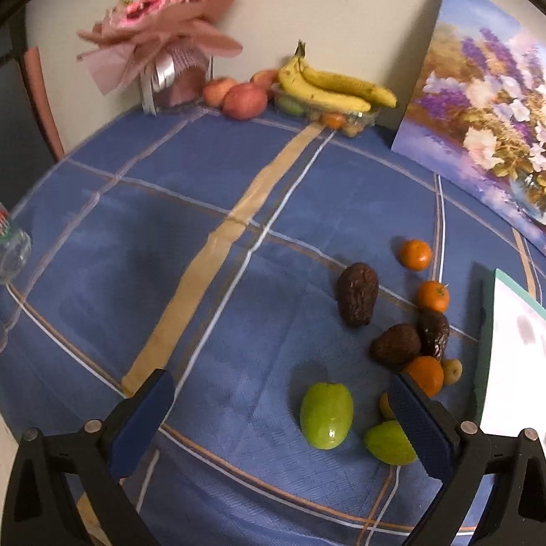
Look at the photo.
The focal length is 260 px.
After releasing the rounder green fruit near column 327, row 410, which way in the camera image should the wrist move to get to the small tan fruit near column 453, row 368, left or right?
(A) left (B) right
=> B
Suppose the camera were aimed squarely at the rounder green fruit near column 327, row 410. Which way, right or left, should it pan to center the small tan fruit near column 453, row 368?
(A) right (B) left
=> A
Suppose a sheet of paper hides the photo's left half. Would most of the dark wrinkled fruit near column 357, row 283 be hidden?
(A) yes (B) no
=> B
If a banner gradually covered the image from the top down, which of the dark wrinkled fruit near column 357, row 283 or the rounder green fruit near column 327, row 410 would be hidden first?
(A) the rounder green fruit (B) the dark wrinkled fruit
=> B
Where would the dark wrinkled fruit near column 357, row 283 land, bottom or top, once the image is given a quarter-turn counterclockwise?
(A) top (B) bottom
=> A
